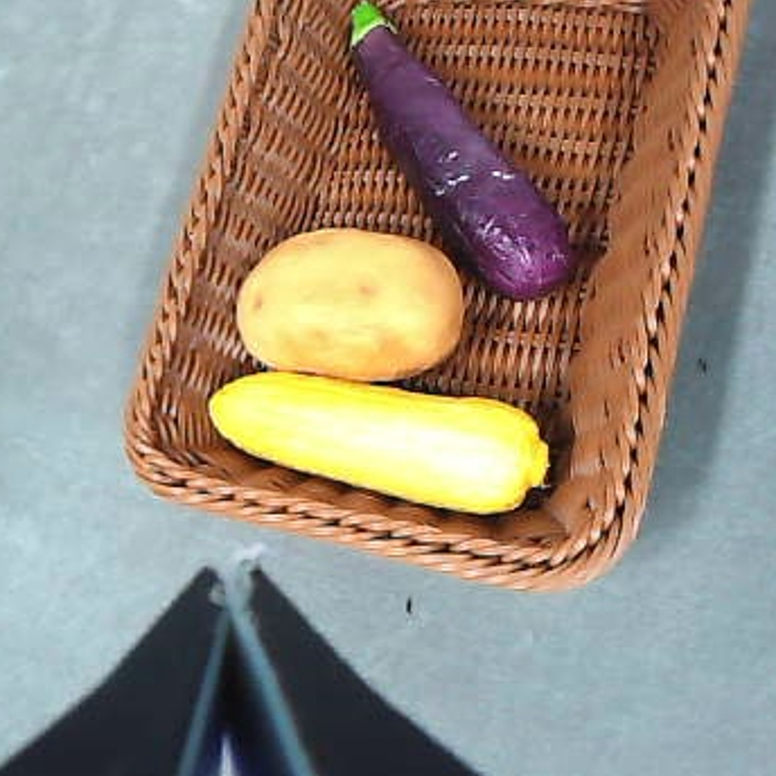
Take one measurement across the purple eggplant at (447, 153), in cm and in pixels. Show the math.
Actual size ≈ 3.3 cm
Opposite edges: (414, 184), (477, 127)
Size in pixels = √((477 - 414)² + (184 - 127)²) = 85 px
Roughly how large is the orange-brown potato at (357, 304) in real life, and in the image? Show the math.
Actual size ≈ 8.9 cm
Opposite edges: (239, 289), (463, 319)
Size in pixels = √((463 - 239)² + (319 - 289)²) = 226 px
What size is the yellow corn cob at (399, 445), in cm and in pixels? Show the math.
Actual size ≈ 13.0 cm
Opposite edges: (213, 421), (548, 465)
Size in pixels = √((548 - 213)² + (465 - 421)²) = 338 px
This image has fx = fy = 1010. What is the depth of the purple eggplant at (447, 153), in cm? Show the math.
Distance = focal length · actual size / size in pixels = 1010 · 3.3 / 85 = 39.2 cm
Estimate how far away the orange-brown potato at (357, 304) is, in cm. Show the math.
Distance = focal length · actual size / size in pixels = 1010 · 8.9 / 226 = 39.8 cm
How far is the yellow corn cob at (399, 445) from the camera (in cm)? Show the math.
Distance = focal length · actual size / size in pixels = 1010 · 13.0 / 338 = 38.8 cm
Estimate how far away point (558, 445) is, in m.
0.40
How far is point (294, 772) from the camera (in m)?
0.08
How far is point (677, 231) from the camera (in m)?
0.36
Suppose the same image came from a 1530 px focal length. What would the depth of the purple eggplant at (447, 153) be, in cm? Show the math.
Distance = focal length · actual size / size in pixels = 1530 · 3.3 / 85 = 59.4 cm
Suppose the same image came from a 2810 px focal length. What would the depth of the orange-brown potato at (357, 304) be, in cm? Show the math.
Distance = focal length · actual size / size in pixels = 2810 · 8.9 / 226 = 110.7 cm
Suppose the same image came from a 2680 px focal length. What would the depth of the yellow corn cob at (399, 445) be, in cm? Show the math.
Distance = focal length · actual size / size in pixels = 2680 · 13.0 / 338 = 103.1 cm
